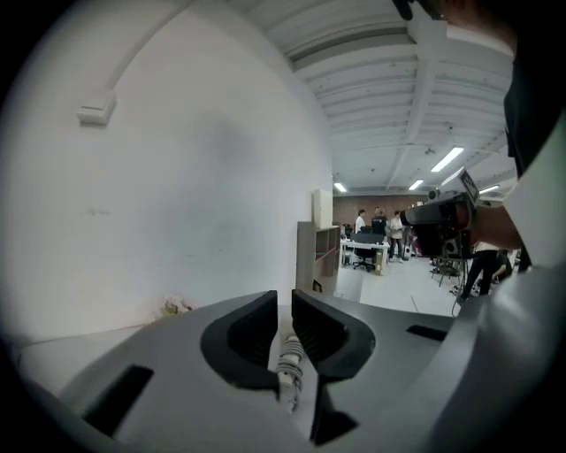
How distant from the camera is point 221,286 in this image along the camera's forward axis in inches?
18.45

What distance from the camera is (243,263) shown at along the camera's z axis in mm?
564

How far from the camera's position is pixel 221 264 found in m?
0.47

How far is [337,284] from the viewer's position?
124.9cm

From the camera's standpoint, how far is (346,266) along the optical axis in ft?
13.02

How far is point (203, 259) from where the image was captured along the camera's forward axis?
1.360 feet

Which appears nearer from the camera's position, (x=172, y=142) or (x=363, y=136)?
(x=172, y=142)

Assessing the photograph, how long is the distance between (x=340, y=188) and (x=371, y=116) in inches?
148.18

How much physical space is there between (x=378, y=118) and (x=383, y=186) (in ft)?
13.98

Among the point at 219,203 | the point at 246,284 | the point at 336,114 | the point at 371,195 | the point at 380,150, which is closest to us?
the point at 219,203

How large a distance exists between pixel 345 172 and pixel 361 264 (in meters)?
3.08

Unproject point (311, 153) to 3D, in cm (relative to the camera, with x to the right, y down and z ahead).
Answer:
(26.6, -68.5, 116.7)

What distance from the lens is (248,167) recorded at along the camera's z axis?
1.854 feet

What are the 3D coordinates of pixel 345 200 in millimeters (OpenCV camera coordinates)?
(2768, -1129, 5648)

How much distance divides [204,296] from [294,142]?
1068mm

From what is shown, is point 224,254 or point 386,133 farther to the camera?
point 386,133

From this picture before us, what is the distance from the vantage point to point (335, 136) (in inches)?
87.41
